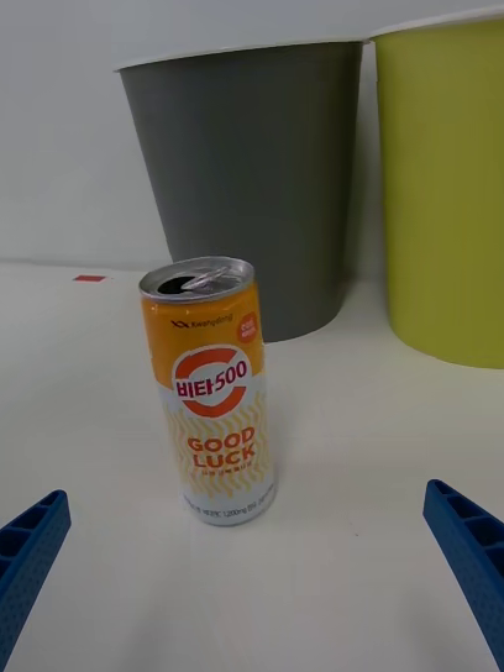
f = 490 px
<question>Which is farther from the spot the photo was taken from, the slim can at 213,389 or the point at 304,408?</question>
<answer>The point at 304,408 sits farther back.</answer>
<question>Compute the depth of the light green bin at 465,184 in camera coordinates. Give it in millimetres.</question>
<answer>The camera is 315 millimetres from the light green bin at 465,184.</answer>
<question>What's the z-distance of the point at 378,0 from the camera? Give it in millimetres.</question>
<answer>That's 445 millimetres.</answer>
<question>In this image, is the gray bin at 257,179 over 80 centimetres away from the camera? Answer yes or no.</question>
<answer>No</answer>
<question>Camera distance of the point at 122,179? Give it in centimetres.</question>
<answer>The point at 122,179 sits about 61.6 centimetres away.</answer>
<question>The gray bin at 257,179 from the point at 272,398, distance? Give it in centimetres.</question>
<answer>Somewhere around 16.4 centimetres.</answer>
